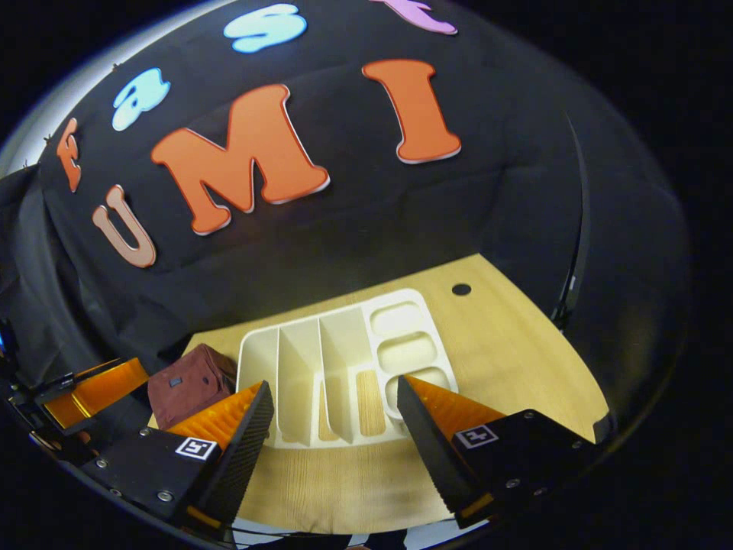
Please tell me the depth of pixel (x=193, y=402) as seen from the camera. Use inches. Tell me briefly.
The distance from the camera to pixel (x=193, y=402) is 14.6 inches.

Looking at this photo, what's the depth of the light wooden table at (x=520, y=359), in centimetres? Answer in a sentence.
From the lens, the light wooden table at (x=520, y=359) is about 38.3 centimetres away.

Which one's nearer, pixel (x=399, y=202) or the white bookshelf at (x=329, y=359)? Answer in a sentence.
When pixel (x=399, y=202) and the white bookshelf at (x=329, y=359) are compared by distance to the camera, the closer is the white bookshelf at (x=329, y=359).

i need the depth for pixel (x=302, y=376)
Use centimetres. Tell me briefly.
The z-distance from the camera to pixel (x=302, y=376) is 46.9 centimetres.

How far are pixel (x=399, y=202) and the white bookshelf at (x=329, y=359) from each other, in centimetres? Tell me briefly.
Pixel (x=399, y=202) and the white bookshelf at (x=329, y=359) are 40.8 centimetres apart.

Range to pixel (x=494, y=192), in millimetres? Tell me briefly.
Along the camera's viewing axis, pixel (x=494, y=192) is 532 millimetres out.

